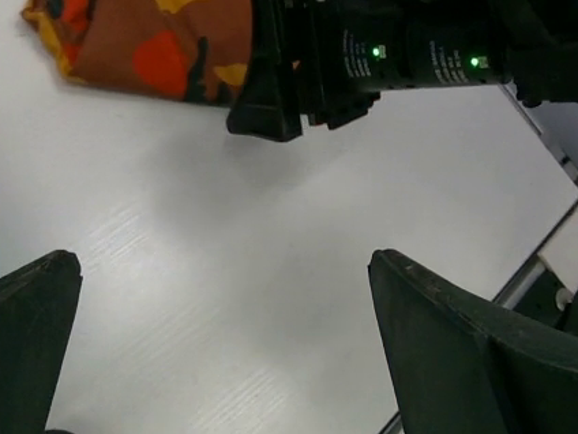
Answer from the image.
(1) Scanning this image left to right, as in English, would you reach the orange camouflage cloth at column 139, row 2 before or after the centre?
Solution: Before.
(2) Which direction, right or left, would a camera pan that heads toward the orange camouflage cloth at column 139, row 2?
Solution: Left.
